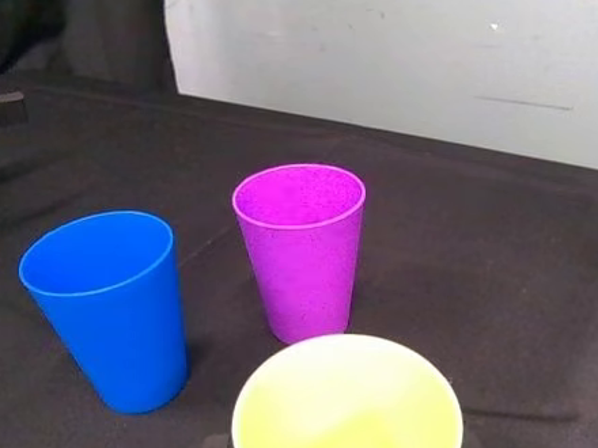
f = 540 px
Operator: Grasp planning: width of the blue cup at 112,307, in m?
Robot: ~0.057 m
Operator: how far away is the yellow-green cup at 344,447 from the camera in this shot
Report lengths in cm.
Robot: ~18.3 cm
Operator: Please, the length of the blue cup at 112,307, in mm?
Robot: ~94 mm
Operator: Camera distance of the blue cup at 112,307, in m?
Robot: ~0.210 m
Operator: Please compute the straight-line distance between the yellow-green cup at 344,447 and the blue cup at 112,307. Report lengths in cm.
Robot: ~10.4 cm
